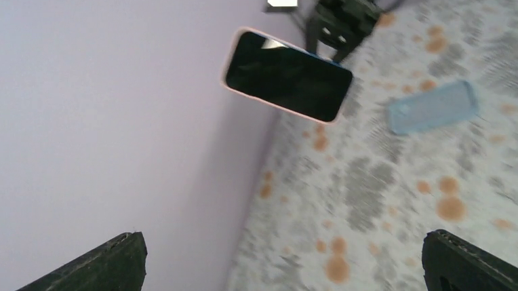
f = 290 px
Please work out how wide the phone located at column 276, row 74 is. -> Roughly 2.8 inches
What is the longest measurement of the phone located at column 276, row 74? -> Roughly 5.6 inches
Check which of the phone located at column 276, row 74 and the blue case is farther from the camera. -> The blue case
